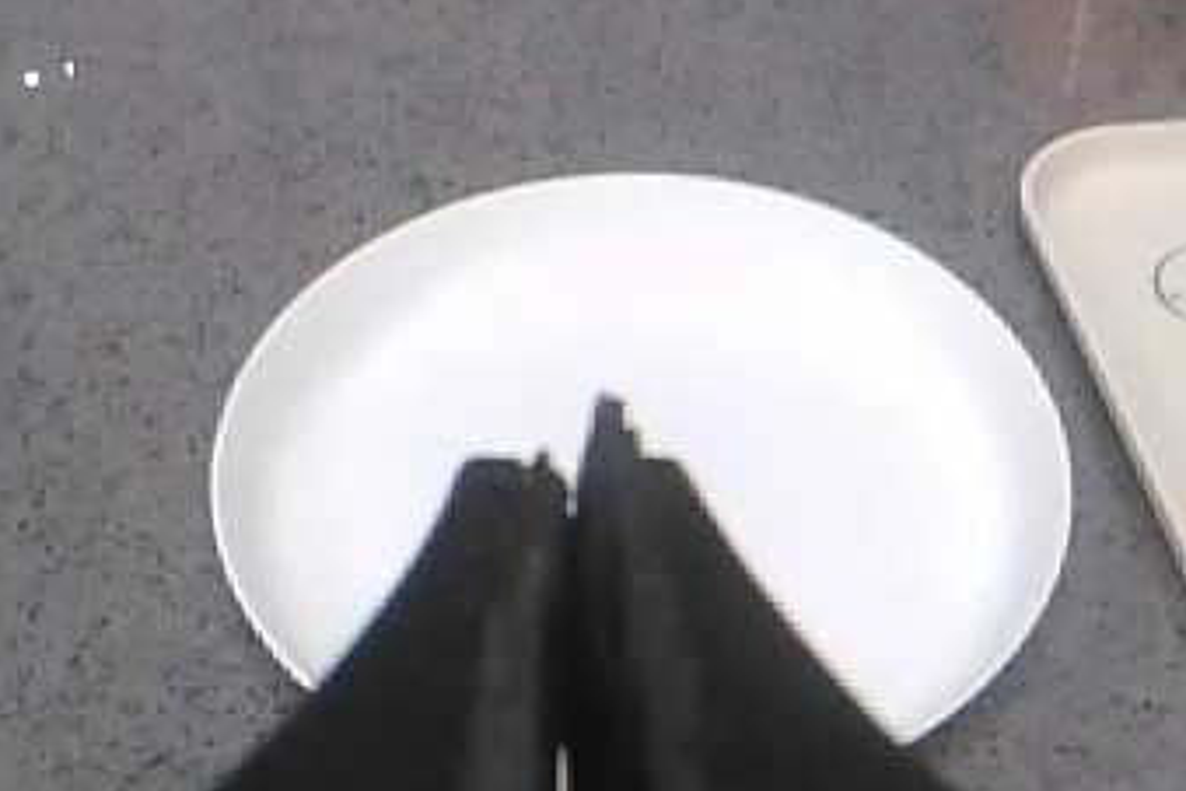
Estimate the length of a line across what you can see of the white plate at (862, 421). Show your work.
Physical span ≈ 18.6 cm
Edge pixels: (228, 406), (1068, 481)
Apparent span = √((1068 − 228)² + (481 − 406)²) = 843 px
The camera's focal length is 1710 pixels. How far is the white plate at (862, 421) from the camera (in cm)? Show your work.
Distance = focal length × physical span / apparent span = 1710 × 18.6 / 843 = 37.7 cm
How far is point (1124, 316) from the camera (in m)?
0.43
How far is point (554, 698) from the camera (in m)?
0.09
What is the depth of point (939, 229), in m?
0.46
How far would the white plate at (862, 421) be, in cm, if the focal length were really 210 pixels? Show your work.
Distance = focal length × physical span / apparent span = 210 × 18.6 / 843 = 4.6 cm
